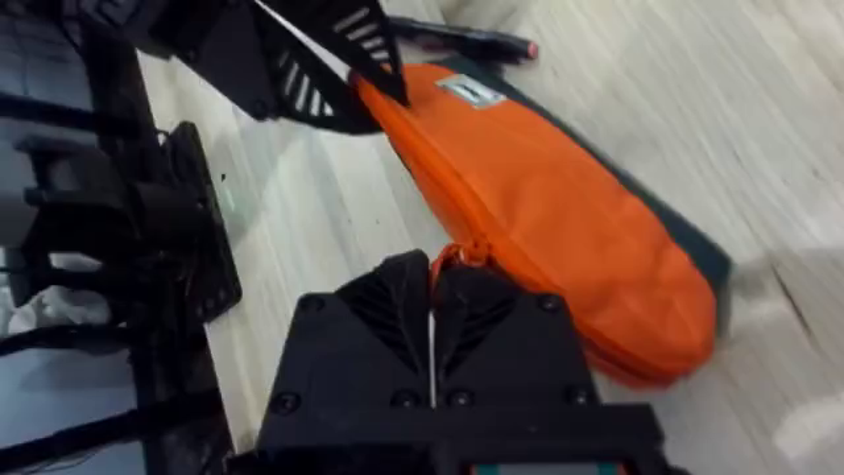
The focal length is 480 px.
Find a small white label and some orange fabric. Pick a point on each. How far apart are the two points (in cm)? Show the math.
Small white label: pixel (462, 85), depth ≈ 26.9 cm
Orange fabric: pixel (534, 210), depth ≈ 20.2 cm
Offset across the image ≈ 7.7 cm
Depth offset = 26.9 - 20.2 = 6.7 cm
Straight-line distance = √(offset across the image² + depth offset²) = √(7.7² + 6.7²) = 10.2 cm
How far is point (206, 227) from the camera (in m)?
0.466
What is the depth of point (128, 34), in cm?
19.8
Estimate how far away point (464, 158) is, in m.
0.213
